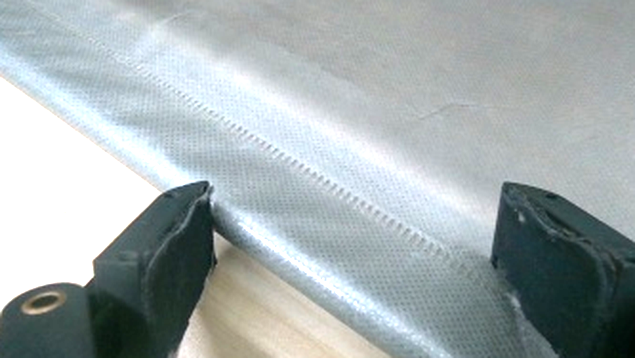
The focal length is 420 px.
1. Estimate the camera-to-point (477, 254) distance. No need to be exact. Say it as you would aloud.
nine centimetres
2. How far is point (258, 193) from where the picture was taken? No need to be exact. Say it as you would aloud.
ten centimetres
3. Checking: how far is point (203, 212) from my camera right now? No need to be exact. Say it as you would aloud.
nine centimetres
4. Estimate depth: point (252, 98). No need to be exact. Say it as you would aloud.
twelve centimetres
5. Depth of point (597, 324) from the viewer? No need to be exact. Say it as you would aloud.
six centimetres
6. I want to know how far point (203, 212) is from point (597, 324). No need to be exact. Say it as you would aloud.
seven centimetres
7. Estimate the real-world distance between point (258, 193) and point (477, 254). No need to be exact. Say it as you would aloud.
five centimetres
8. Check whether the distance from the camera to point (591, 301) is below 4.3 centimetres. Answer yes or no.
no
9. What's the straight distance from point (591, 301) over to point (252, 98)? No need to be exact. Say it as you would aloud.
ten centimetres
